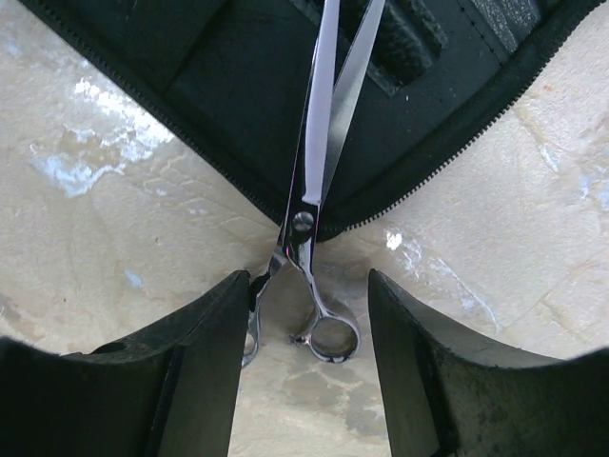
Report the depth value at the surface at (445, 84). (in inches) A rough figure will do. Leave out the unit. 5
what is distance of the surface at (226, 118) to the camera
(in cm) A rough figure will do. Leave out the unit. 12
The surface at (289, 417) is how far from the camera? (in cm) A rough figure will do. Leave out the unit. 19
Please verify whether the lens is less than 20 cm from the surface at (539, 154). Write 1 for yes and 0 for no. 1
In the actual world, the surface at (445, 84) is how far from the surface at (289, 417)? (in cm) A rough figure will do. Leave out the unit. 16
